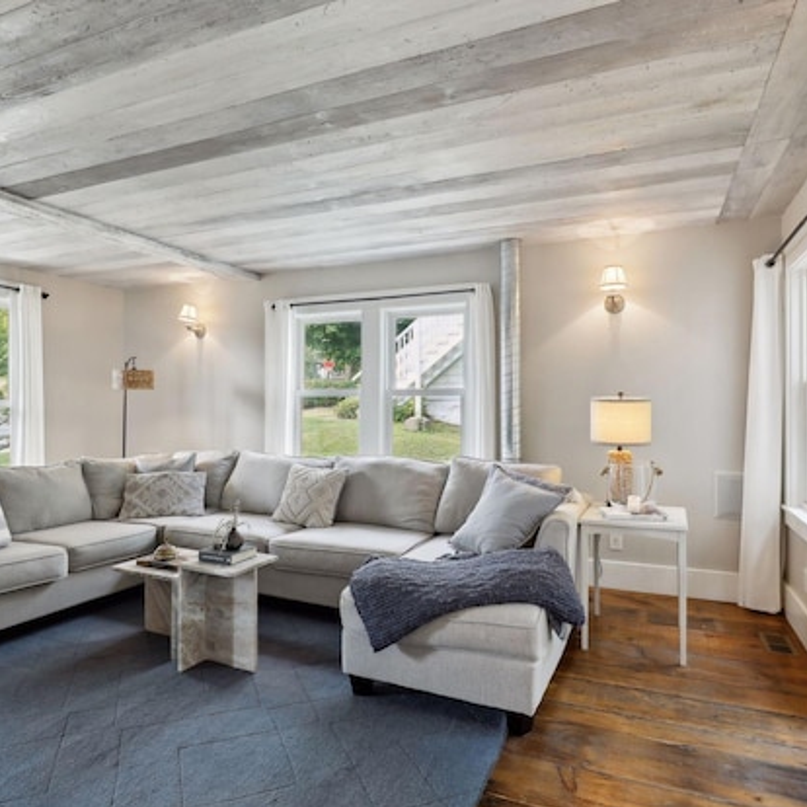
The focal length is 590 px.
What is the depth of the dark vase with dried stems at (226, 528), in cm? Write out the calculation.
Edges: (237, 500), (218, 551)
Real size ≈ 26.5 cm
Size in the image = √((237 − 218)² + (551 − 500)²) = 54 px
Depth = focal length × real size / size in the image = 590 × 26.5 / 54 = 289.5 cm
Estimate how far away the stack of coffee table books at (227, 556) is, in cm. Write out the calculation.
Edges: (198, 559), (257, 553)
Real size ≈ 28.1 cm
Size in the image = √((257 − 198)² + (559 − 553)²) = 59 px
Depth = focal length × real size / size in the image = 590 × 28.1 / 59 = 281.0 cm
